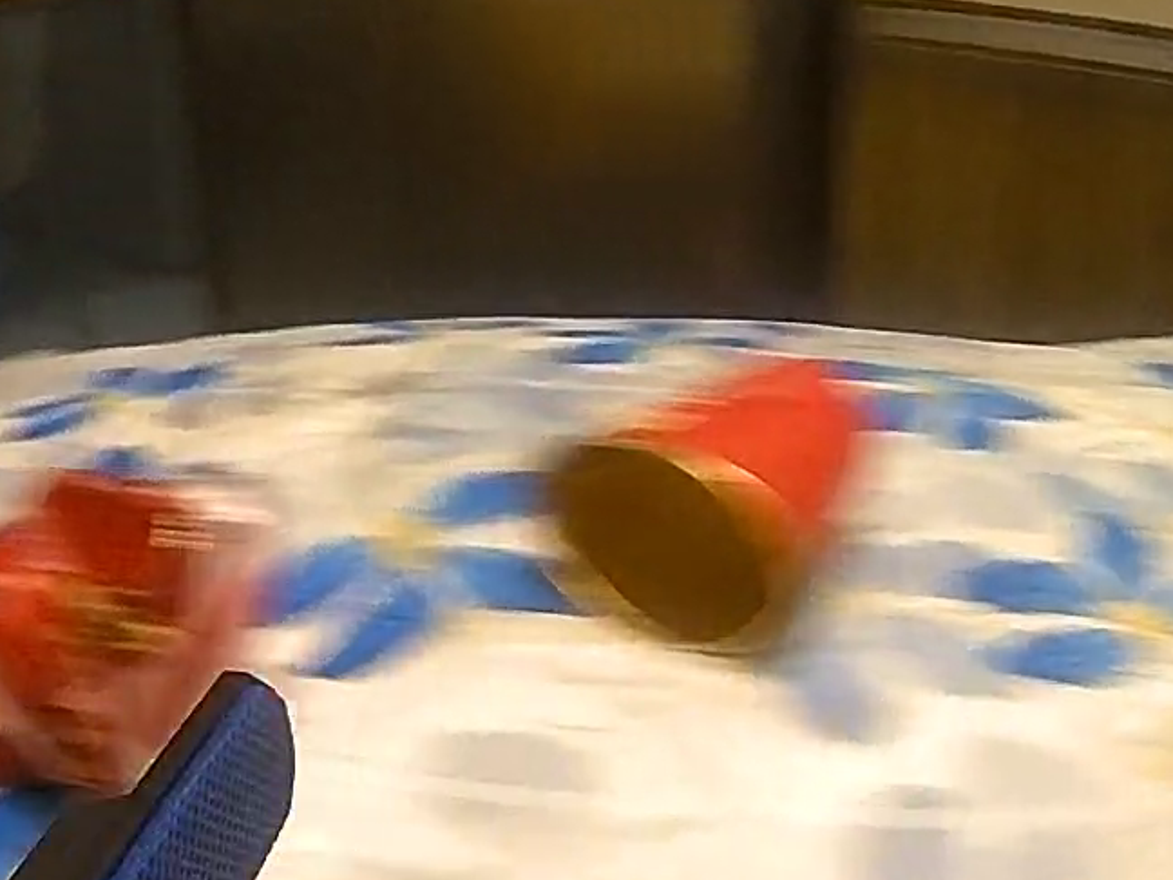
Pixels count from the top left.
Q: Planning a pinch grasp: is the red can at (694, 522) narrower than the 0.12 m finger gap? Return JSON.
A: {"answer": true}
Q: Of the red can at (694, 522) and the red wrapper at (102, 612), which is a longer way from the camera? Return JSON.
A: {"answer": "red can"}
